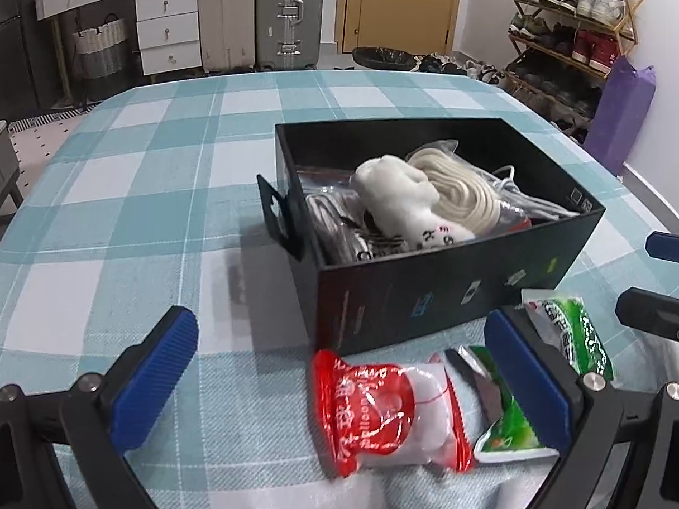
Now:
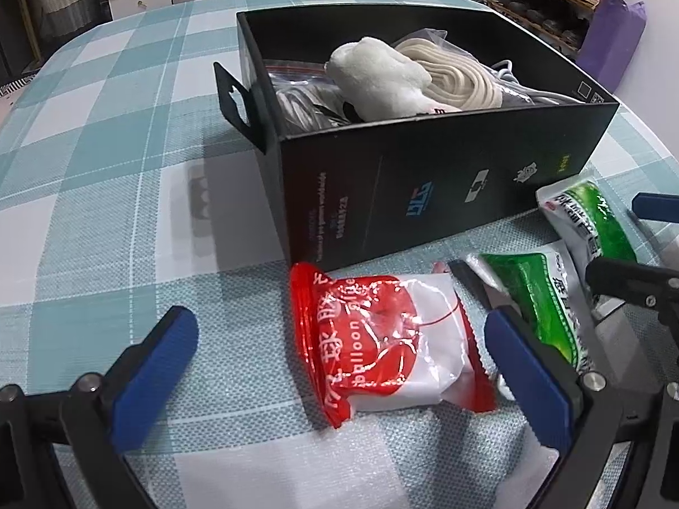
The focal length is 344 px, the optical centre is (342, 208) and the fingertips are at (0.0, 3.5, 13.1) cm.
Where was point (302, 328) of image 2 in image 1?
[322, 402]
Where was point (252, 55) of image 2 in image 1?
[288, 167]
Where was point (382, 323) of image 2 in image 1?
[386, 400]
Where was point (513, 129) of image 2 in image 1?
[505, 246]
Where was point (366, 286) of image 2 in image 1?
[375, 372]
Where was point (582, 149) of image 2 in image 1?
[570, 253]
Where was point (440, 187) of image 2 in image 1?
[440, 295]
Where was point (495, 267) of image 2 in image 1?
[481, 357]
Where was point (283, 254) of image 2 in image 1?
[308, 339]
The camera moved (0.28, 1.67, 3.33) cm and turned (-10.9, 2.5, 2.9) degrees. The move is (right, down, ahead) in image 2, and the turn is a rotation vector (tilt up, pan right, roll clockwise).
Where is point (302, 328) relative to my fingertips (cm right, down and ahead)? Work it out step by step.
Match in image 1: (322, 402)
Lens distortion: significant, but it mostly cancels in the depth
Without the rotation = (322, 402) rotated by (10.9, -2.5, -2.9) degrees = (317, 325)
Disparity in x = 317 - 302 = 15 px
Pixels from centre = 317 - 342 = -25 px
Depth = (focal length × move right - pixels from centre × move ahead) / disparity = (344 × 0.28 - (-25) × 3.33) / 15 = (96.32 - (-83.25)) / 15 = 179.57 / 15 = 12.0 cm
Right of the camera ≈ -1.5 cm
Down from the camera ≈ 4.4 cm
Offset = (right, down, depth) - fingertips = (-1.5, 4.4, 12.0) - (0.0, 3.5, 13.1) = (-1.5, 0.9, -1.1) cm
Between the fingers? yes
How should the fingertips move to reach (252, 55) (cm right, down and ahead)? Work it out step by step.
Match in image 1: (288, 167)
Lens distortion: too large to triangulate
Depth ≈ 12.1 cm
Right of the camera ≈ -3.5 cm
Down from the camera ≈ -6.0 cm
Offset = (right, down, depth) - fingertips = (-3.5, -6.0, 12.1) - (0.0, 3.5, 13.1) = (-3.5, -9.5, -1.0) cm
Between the fingers? no
